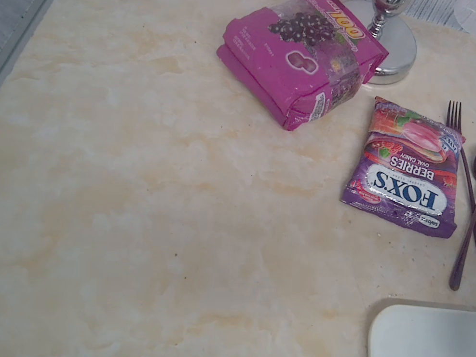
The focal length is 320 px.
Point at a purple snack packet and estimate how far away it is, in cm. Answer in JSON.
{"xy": [300, 52], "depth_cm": 35.6}
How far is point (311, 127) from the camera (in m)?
0.393
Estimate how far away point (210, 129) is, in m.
0.363
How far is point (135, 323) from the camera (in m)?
0.270
